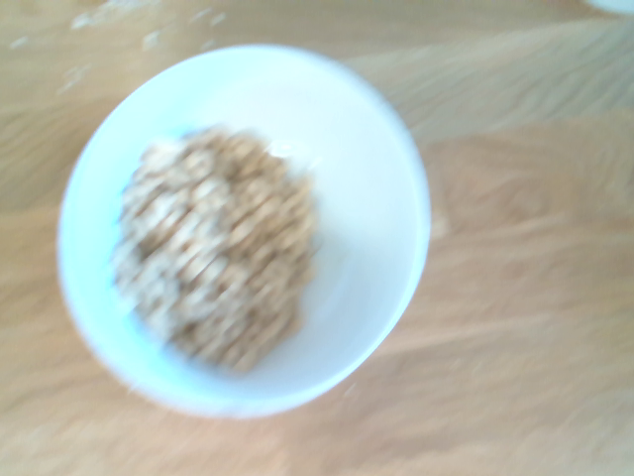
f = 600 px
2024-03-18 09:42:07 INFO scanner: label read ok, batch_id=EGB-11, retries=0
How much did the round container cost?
The photo doesn't show what the container cost.

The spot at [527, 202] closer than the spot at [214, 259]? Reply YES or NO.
NO.

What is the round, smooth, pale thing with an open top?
A white bowl.

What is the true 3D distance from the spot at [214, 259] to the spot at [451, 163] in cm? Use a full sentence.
The straight-line distance between the spot at [214, 259] and the spot at [451, 163] is 13.1 centimeters.

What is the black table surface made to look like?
It's light brown, with wood grain.

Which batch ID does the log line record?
The log line records the batch ID EGB-11.

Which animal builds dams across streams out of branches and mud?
Beavers build dams across streams out of branches and mud.

